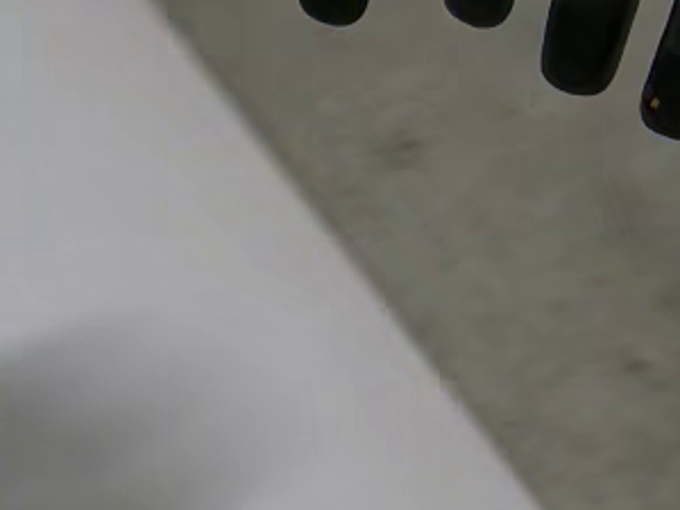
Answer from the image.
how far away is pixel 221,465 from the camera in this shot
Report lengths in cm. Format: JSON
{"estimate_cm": 34.3}
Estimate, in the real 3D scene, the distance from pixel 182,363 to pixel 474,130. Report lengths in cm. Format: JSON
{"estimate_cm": 28.2}
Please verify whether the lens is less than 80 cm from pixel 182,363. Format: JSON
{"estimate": true}
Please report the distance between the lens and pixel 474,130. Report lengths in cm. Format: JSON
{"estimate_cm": 57.4}
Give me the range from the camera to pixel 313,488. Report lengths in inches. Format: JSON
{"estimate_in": 15.1}
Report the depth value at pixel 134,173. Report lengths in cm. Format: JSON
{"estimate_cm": 44.3}
